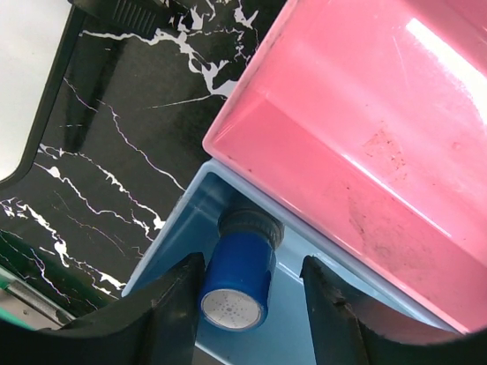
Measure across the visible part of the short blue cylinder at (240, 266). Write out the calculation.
Actual span ≈ 2.4 cm
Opposite edges: (209, 259), (272, 275)
Apparent span = √((272 - 209)² + (275 - 259)²) = 65 px
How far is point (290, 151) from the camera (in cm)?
12.6
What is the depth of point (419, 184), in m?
0.16
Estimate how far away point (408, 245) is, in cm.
13.1
